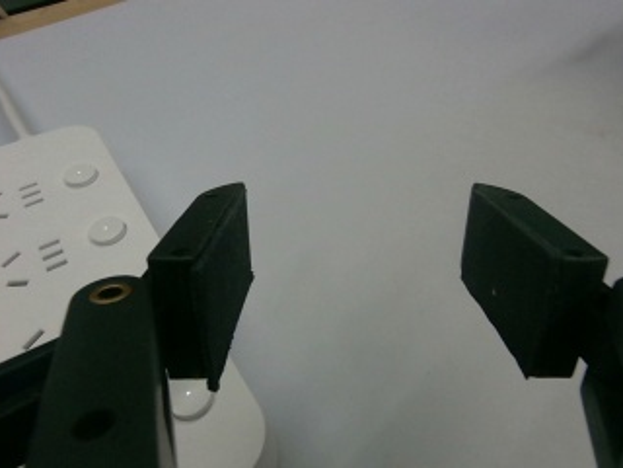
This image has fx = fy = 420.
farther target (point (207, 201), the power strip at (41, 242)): the power strip at (41, 242)
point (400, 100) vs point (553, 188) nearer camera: point (553, 188)
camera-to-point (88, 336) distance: 6 centimetres
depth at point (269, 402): 16 centimetres
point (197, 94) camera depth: 31 centimetres
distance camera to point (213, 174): 25 centimetres
